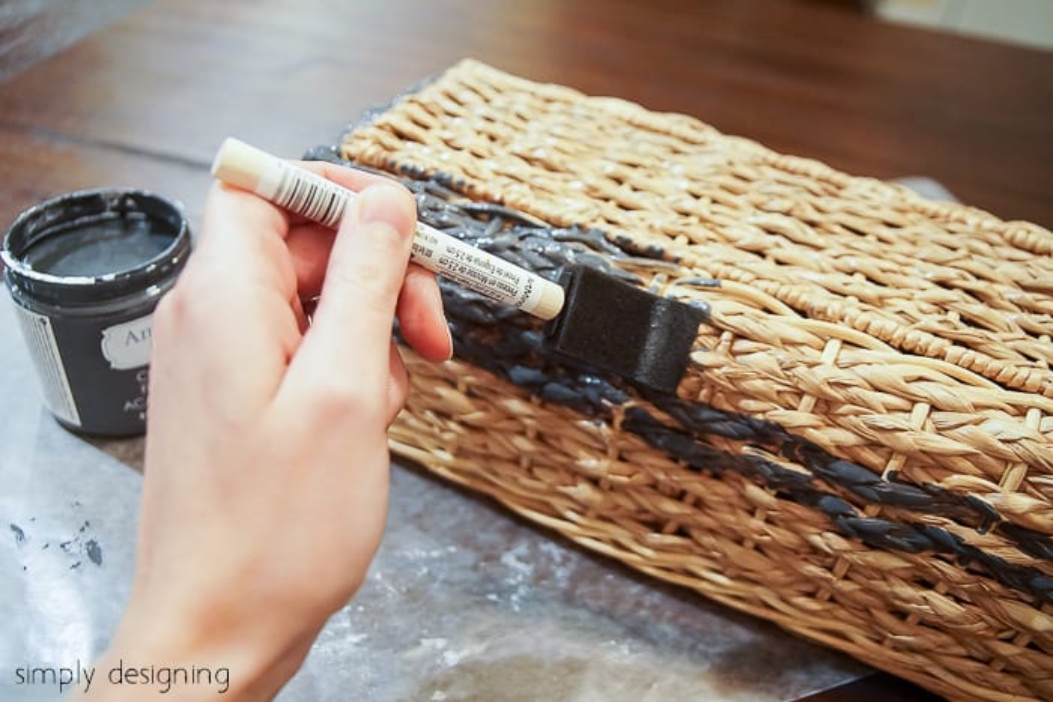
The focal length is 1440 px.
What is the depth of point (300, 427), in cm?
31.4
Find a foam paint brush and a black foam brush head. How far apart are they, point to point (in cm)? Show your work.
Foam paint brush: at (569, 301), depth ≈ 40.0 cm
Black foam brush head: at (623, 329), depth ≈ 40.0 cm
Offset in the image plane ≈ 1.7 cm
Depth offset = 40.0 - 40.0 = 0.0 cm
Straight-line distance = √(offset in the image plane² + depth offset²) = √(1.7² + 0.0²) = 1.7 cm
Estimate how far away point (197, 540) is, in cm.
31.2
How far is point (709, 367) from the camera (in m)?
0.394
